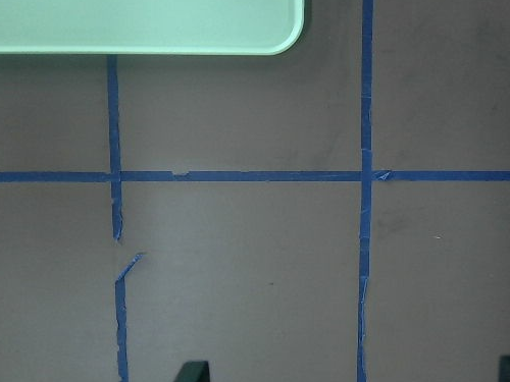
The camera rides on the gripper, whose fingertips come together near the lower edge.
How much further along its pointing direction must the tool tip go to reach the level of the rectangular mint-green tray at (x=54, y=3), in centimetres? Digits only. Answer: 29.2
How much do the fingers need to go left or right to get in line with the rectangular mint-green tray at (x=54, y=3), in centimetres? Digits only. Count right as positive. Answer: -25.4
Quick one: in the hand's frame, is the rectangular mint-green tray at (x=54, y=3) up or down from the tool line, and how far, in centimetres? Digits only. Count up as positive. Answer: 20.8
